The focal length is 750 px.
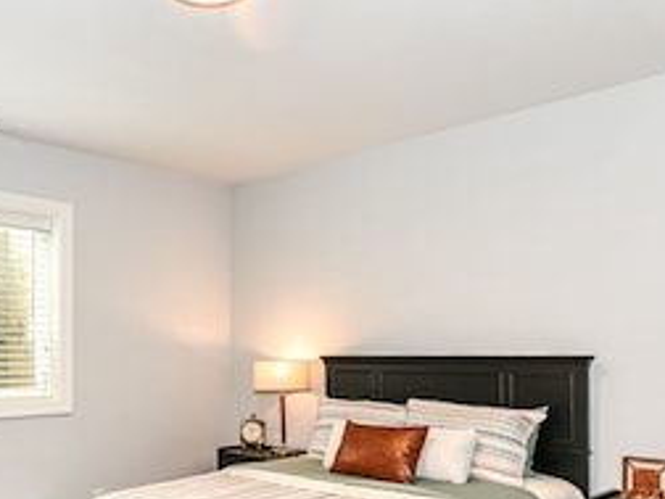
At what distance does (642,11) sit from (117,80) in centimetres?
211

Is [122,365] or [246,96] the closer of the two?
[246,96]

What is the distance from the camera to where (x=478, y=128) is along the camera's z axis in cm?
448

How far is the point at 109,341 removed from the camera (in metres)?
4.58

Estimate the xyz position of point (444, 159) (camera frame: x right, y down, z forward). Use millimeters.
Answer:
(593, -477, 4588)

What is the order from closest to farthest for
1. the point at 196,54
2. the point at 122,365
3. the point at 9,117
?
the point at 196,54
the point at 9,117
the point at 122,365

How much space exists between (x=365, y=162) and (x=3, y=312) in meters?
2.41

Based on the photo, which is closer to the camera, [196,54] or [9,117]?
[196,54]

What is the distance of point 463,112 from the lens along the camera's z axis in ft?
14.1

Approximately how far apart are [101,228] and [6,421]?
1351mm

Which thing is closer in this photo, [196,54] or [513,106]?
[196,54]

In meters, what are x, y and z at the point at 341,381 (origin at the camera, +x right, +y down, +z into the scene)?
(0.04, 0.84, 4.74)

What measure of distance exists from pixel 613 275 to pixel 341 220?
5.49 feet

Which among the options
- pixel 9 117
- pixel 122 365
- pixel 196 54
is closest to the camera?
pixel 196 54

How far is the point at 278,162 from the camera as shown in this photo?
503cm

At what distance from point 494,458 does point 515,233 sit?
4.09ft

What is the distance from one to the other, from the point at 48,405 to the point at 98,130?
1616 millimetres

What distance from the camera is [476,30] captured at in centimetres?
326

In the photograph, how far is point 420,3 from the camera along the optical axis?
299 centimetres

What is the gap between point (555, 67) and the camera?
12.3 feet

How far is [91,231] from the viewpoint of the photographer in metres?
4.55

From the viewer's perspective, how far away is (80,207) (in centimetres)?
451

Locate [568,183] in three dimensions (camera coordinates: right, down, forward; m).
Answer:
(1.14, -0.29, 4.15)
